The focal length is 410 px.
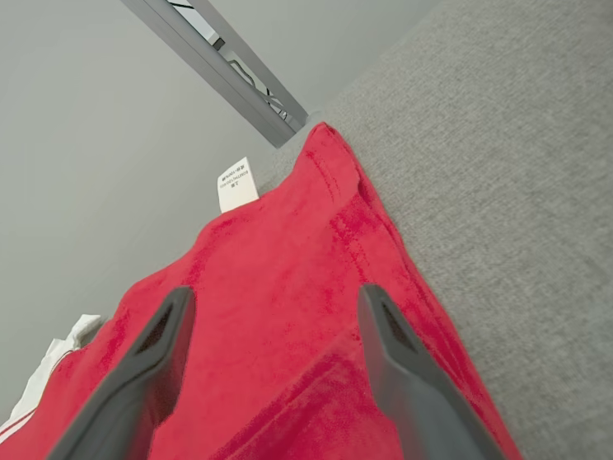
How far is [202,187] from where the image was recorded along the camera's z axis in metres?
0.63

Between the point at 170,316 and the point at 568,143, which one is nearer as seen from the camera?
the point at 170,316

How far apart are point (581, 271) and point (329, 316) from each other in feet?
0.26

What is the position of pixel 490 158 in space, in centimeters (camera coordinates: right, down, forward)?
(6.6, -2.5, 15.4)

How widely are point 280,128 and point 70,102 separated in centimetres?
28.5

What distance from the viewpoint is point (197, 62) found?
0.53m

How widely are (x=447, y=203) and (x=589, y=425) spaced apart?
84 millimetres

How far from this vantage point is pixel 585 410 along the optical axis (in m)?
0.09

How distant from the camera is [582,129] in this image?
137 millimetres

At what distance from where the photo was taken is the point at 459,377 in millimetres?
107

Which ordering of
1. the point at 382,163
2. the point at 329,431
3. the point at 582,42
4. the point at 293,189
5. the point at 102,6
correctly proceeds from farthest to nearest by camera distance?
the point at 102,6
the point at 293,189
the point at 382,163
the point at 582,42
the point at 329,431

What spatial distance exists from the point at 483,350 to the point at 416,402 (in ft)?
0.16

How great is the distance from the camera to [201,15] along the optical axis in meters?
0.50

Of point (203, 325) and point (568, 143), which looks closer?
point (568, 143)

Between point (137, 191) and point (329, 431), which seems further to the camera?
point (137, 191)

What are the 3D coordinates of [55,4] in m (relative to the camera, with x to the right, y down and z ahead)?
(-0.289, -0.260, 0.458)

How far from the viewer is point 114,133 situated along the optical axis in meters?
0.56

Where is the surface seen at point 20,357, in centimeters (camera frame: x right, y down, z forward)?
(-58.5, 25.9, 75.7)

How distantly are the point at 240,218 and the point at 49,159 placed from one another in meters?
0.46

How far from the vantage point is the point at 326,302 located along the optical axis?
15.8 cm

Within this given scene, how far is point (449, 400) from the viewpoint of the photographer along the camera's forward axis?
0.234 ft

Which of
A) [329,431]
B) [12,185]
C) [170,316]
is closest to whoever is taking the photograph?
[170,316]
